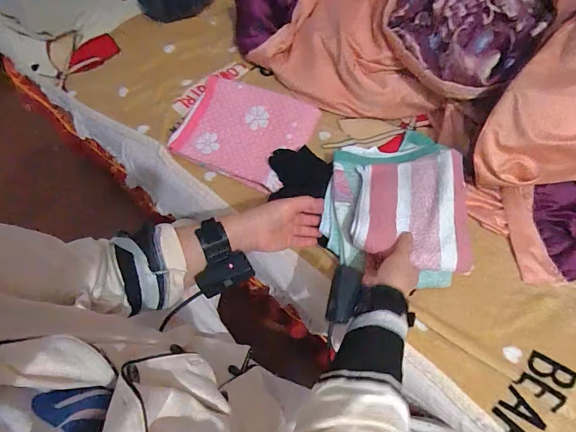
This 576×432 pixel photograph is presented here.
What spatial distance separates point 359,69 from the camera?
2.263ft

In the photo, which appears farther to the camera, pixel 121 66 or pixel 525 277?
pixel 121 66

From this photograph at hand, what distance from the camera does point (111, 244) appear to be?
0.434 m

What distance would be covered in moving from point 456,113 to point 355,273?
1.284 ft

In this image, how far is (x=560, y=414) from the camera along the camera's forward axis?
46.6cm

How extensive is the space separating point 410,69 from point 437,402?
0.549 meters

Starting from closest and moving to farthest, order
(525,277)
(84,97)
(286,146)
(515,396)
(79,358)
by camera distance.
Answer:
(79,358) → (515,396) → (525,277) → (286,146) → (84,97)

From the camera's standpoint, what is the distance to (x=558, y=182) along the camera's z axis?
1.821ft

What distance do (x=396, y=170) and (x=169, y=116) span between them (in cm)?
46.8

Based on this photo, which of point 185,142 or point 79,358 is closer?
point 79,358

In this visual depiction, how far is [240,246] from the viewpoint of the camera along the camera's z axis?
0.489m

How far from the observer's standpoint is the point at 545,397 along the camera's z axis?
18.70 inches

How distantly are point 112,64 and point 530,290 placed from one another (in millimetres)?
894

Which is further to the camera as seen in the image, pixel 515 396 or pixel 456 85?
pixel 456 85

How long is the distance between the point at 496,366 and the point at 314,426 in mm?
317

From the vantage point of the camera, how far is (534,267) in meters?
0.564

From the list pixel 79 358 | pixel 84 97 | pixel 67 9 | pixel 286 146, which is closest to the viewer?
pixel 79 358

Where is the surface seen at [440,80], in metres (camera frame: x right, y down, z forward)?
(0.252, -0.224, 0.595)

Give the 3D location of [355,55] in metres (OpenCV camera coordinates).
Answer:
(0.128, -0.304, 0.684)

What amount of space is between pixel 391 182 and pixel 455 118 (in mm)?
206

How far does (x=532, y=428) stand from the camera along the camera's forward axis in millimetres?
467

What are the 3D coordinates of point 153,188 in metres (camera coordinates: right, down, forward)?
(-0.291, -0.060, 0.778)

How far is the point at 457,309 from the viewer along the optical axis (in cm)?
53.4
